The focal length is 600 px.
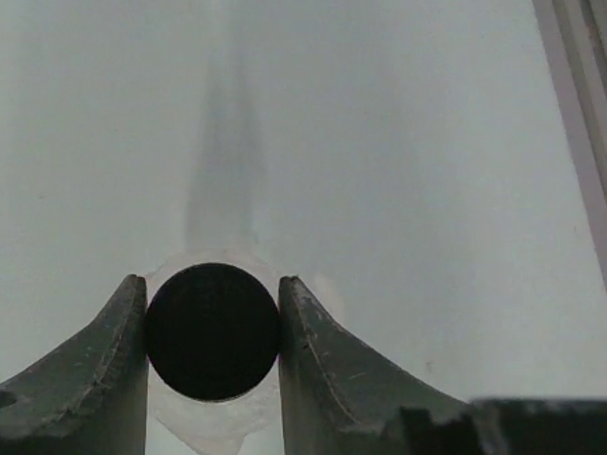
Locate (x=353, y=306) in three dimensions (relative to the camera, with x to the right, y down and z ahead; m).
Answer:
(0.027, 0.044, 0.338)

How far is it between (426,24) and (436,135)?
83 mm

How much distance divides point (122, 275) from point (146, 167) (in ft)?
0.223

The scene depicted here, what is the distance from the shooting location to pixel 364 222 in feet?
1.164

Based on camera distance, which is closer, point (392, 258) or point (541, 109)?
point (392, 258)

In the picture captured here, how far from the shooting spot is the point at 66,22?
37.8cm

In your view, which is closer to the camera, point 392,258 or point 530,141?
point 392,258

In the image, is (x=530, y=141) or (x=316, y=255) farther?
(x=530, y=141)

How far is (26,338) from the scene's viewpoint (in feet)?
1.019

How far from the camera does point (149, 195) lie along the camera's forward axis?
345 millimetres

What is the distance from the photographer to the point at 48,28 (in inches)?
14.77

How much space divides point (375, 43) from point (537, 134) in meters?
0.115

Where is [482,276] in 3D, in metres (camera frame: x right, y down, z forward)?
(0.099, 0.027, 0.353)

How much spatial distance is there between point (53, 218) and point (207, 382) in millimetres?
247

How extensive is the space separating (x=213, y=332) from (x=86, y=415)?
56 millimetres

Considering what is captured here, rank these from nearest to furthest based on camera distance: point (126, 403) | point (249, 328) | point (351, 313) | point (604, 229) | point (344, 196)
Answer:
1. point (126, 403)
2. point (249, 328)
3. point (351, 313)
4. point (344, 196)
5. point (604, 229)

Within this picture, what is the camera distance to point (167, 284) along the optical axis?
127mm

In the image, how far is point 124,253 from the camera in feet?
1.090

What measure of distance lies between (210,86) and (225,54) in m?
0.026

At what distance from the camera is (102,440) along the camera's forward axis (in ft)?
0.263

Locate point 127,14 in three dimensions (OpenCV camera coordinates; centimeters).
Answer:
(-11.8, -14.4, 38.5)

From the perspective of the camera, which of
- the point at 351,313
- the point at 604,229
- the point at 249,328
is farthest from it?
the point at 604,229

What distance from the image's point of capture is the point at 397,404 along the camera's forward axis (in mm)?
76
